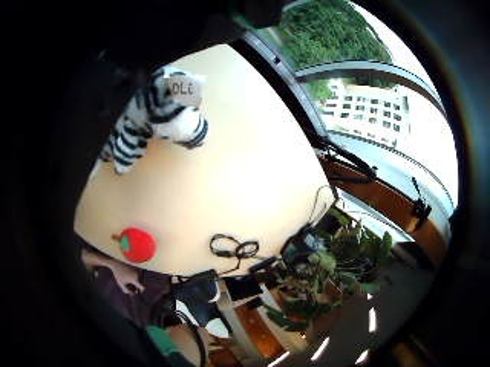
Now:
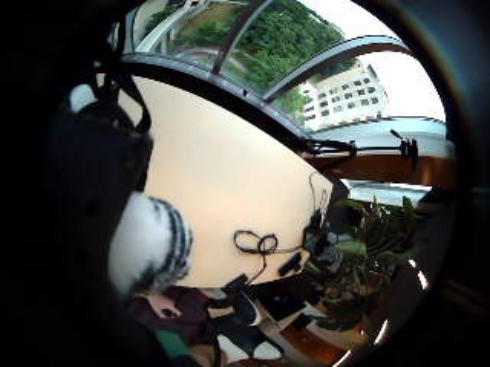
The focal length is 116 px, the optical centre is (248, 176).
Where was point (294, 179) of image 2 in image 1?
[302, 189]
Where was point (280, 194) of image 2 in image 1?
[281, 203]
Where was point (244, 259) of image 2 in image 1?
[218, 258]
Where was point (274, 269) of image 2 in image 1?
[246, 268]
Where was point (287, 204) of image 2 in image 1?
[283, 213]
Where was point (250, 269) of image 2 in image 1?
[221, 266]
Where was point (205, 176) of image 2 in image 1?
[188, 166]
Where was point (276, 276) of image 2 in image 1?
[246, 271]
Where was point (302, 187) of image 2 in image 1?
[305, 198]
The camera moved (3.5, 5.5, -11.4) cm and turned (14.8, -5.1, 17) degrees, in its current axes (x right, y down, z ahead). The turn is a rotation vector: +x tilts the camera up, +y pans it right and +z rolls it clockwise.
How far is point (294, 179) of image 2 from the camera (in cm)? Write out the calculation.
In image 1: (302, 189)
Lens distortion: small
Corrected for the turn = (302, 189) rotated by (-14.8, 5.1, -17) degrees = (324, 202)
Shift in x = 324 - 294 = 30 px
Pixels from centre = 324 - 248 = 76 px
Depth = (focal length · move right - pixels from centre · move ahead) / shift = (116 · 3.5 - 76 · (-11.4)) / 30 = (406 - (-866.4)) / 30 = 1272.4 / 30 = 42.4 cm
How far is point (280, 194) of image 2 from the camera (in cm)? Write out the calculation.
In image 1: (281, 203)
Lens distortion: small
Corrected for the turn = (281, 203) rotated by (-14.8, 5.1, -17) degrees = (308, 224)
Shift in y = 224 - 194 = 30 px
Pixels from centre = 224 - 176 = 48 px
Depth = (focal length · move down - pixels from centre · move ahead) / shift = (116 · 5.5 - 48 · (-11.4)) / 30 = (638 - (-547.2)) / 30 = 1185.2 / 30 = 39.5 cm
